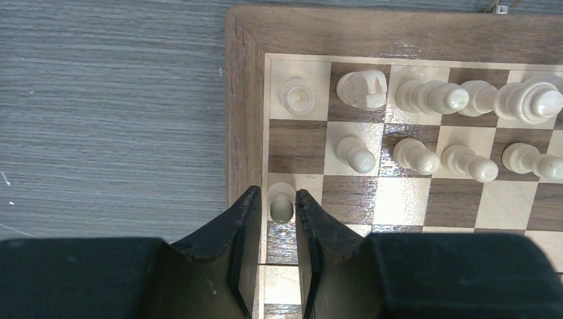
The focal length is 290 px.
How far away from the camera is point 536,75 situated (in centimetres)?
14.4

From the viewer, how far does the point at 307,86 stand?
14.4 cm

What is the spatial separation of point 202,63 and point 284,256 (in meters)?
0.125

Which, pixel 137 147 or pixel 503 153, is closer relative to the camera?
pixel 503 153

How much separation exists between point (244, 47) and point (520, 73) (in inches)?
5.60

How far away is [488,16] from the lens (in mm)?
140

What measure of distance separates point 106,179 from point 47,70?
74mm

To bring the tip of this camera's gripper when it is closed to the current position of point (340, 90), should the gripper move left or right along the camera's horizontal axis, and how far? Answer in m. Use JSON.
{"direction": "right", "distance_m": 0.032}

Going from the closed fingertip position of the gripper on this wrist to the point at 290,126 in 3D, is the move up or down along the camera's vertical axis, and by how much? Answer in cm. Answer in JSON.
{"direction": "up", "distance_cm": 3.6}

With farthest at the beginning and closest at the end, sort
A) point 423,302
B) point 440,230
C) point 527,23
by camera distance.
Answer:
point 440,230 > point 527,23 > point 423,302

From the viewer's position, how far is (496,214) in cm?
16.6

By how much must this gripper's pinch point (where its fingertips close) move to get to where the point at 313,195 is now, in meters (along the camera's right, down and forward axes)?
(0.020, 0.002, 0.014)

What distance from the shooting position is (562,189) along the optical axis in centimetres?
16.2

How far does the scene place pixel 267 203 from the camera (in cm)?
16.0

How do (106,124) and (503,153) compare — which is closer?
(503,153)

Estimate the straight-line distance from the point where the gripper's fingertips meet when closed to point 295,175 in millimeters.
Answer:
18

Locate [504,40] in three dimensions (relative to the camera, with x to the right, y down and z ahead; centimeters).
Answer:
(11.1, -6.0, 14.2)

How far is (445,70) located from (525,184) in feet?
0.269

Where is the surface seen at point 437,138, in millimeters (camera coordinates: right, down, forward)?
(85, -12, 155)

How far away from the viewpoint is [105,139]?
182mm

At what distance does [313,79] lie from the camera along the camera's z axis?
148 mm

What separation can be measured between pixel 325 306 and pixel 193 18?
0.163m

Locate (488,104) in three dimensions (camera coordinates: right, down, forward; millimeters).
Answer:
(94, -26, 129)

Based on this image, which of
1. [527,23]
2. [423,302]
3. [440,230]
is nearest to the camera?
[423,302]

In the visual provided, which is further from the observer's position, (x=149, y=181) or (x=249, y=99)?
(x=149, y=181)

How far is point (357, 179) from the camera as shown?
0.528 feet

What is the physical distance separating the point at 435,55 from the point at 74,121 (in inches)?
8.39
